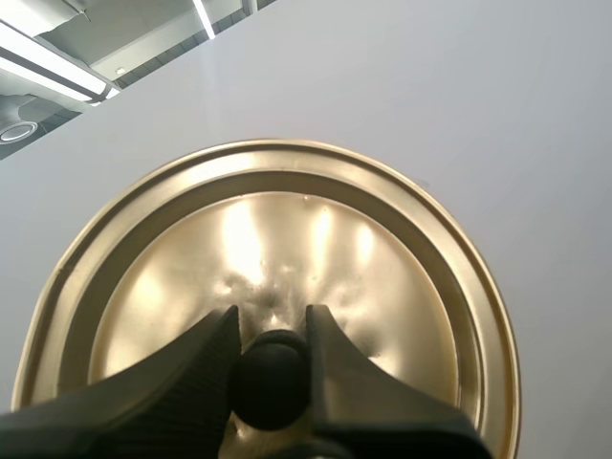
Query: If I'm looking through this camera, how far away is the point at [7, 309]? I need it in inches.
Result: 11 in
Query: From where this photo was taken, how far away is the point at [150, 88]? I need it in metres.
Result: 0.34 m
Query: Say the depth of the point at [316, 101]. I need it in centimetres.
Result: 33 cm
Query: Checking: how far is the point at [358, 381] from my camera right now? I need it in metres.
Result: 0.07 m
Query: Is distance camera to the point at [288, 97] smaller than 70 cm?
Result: yes
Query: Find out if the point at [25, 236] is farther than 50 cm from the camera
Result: no
